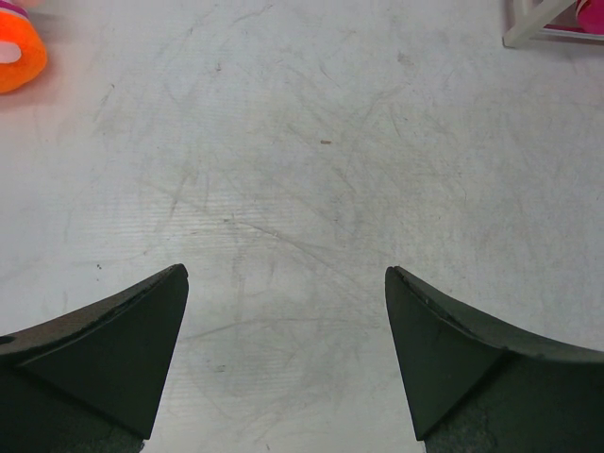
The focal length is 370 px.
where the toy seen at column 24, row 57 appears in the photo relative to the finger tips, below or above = Above.
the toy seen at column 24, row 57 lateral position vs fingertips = Left: 8 inches.
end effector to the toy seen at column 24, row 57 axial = 8 inches.
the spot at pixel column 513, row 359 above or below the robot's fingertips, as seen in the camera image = Below.
